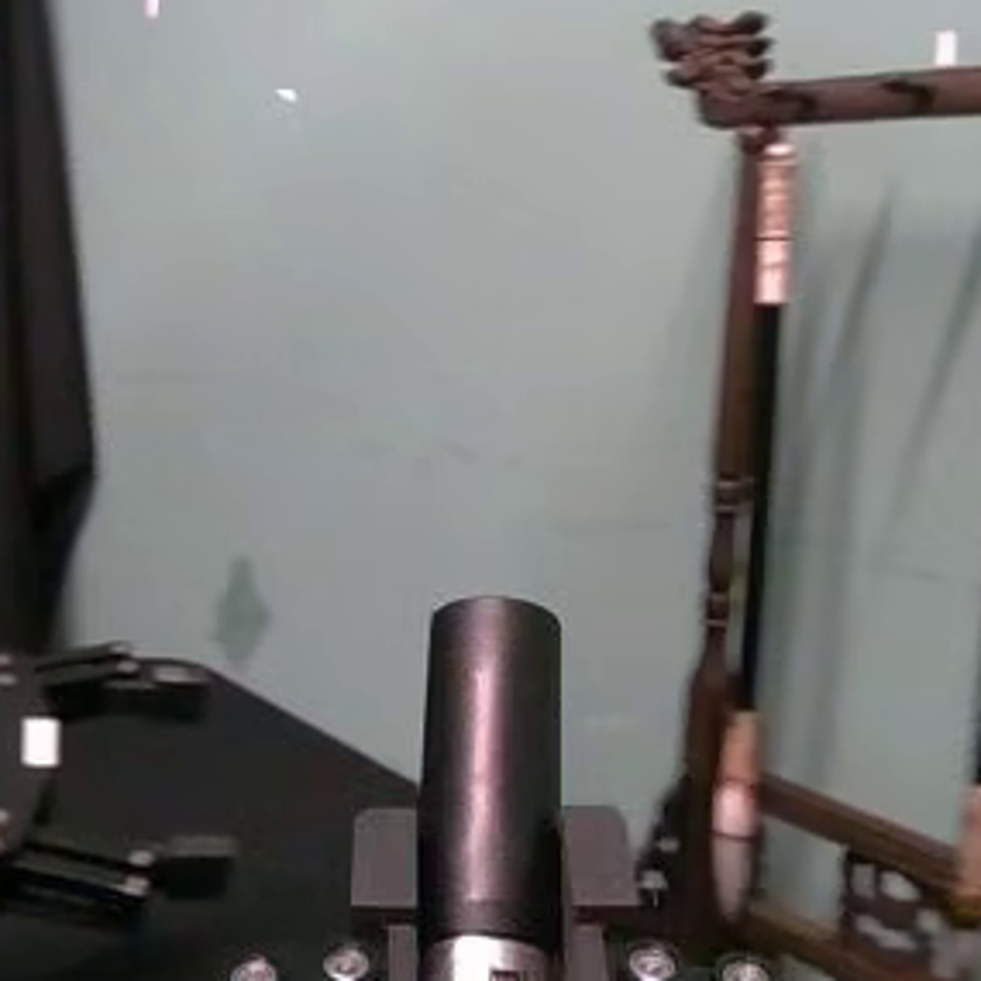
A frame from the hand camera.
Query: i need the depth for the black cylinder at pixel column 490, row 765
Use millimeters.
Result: 159
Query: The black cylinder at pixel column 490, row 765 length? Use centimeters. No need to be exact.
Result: 4
